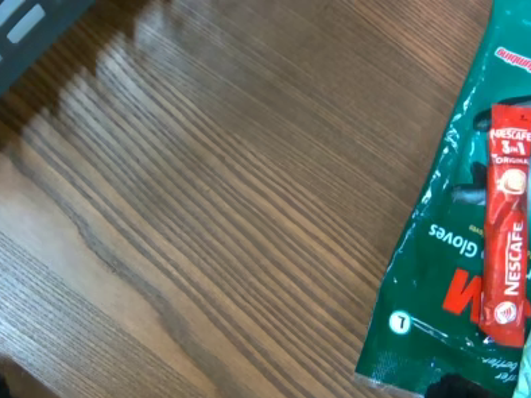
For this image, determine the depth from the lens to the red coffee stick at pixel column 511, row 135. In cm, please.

About 28.2 cm.

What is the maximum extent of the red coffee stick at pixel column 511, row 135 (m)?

Estimated 0.155 m.

